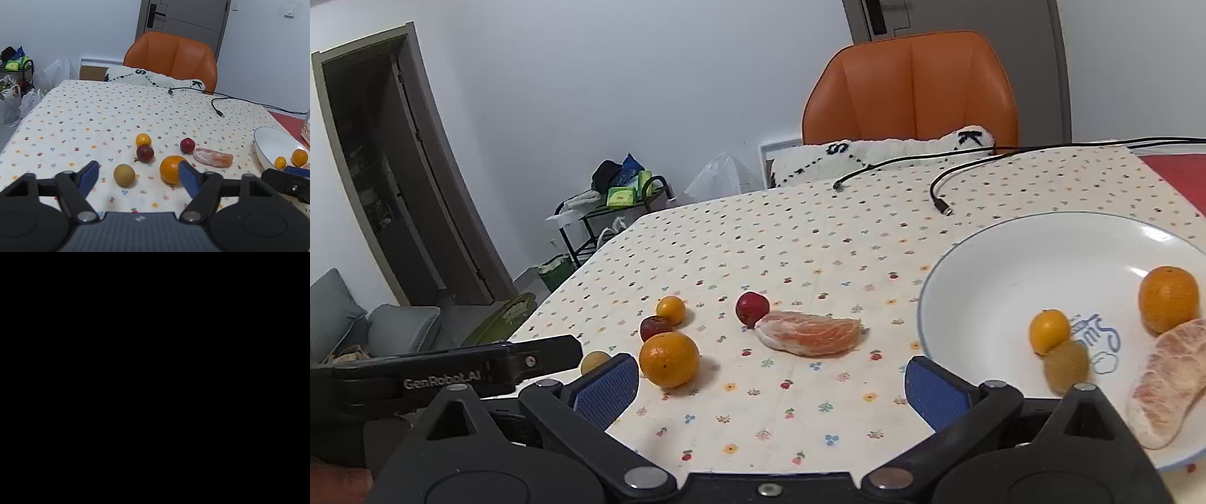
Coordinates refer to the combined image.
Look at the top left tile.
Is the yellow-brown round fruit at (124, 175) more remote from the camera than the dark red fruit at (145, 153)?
no
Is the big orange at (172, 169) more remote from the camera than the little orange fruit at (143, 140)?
no
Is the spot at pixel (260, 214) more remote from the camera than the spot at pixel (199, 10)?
no
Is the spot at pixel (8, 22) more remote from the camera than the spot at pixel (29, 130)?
yes
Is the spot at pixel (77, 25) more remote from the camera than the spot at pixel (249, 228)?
yes
